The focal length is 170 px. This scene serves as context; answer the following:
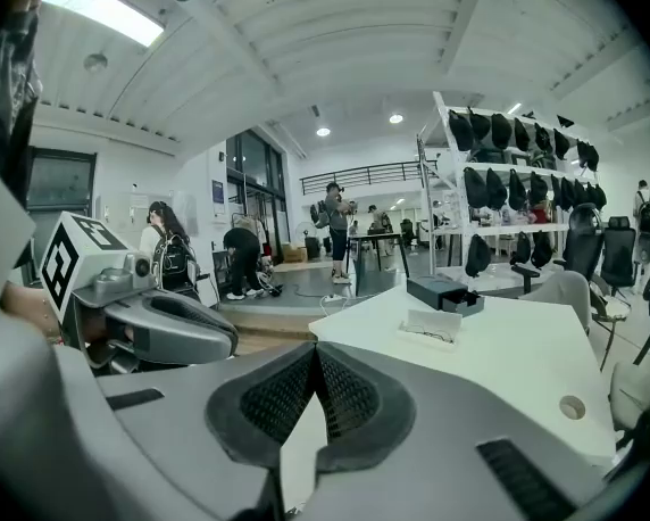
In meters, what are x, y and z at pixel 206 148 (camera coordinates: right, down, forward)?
(-1.812, -1.738, 2.038)

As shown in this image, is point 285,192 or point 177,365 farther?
point 285,192

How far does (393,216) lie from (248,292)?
5.546m

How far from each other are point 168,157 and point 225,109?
1307 millimetres

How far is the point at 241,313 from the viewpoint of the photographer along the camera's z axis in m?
2.070

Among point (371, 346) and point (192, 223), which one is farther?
point (192, 223)

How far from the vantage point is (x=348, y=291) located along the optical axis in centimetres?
237.1

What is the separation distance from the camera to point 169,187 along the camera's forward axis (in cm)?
197.6

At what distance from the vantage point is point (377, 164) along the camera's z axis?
18.953 ft

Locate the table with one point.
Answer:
(521,360)

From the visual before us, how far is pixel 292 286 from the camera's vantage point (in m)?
2.972

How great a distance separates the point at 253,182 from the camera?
457.1cm

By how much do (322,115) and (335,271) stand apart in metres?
5.233

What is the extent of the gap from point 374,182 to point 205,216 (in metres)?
5.574

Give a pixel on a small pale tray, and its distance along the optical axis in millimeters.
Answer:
(435,328), 452 millimeters

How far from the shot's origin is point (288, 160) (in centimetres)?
578.8

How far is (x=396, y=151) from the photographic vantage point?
562.3cm

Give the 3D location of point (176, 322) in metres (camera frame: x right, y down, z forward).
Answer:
(-0.106, 0.045, 0.096)

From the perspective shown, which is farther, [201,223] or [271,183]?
[271,183]
